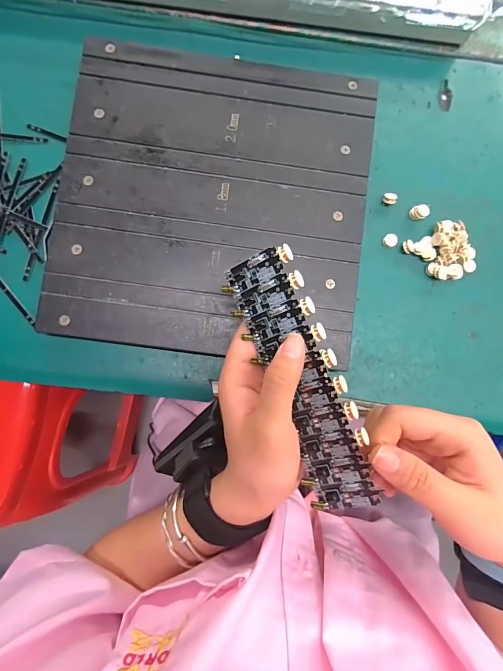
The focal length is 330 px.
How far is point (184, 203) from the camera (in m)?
0.246
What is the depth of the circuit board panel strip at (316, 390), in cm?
19.1
